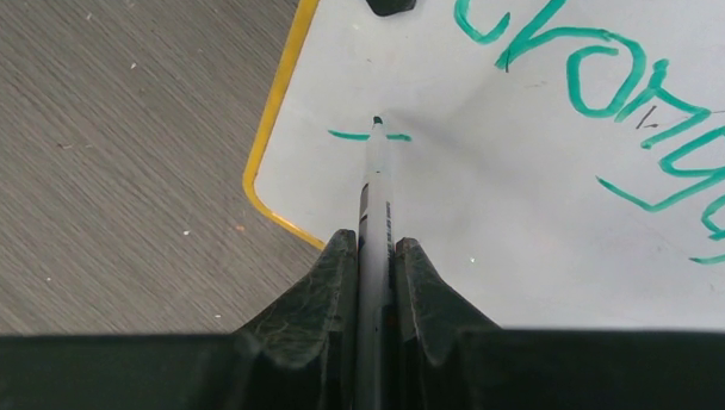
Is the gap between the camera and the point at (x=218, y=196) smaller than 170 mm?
No.
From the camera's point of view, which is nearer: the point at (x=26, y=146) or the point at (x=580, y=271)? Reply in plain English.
The point at (x=580, y=271) is closer.
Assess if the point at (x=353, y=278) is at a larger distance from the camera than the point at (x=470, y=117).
No.
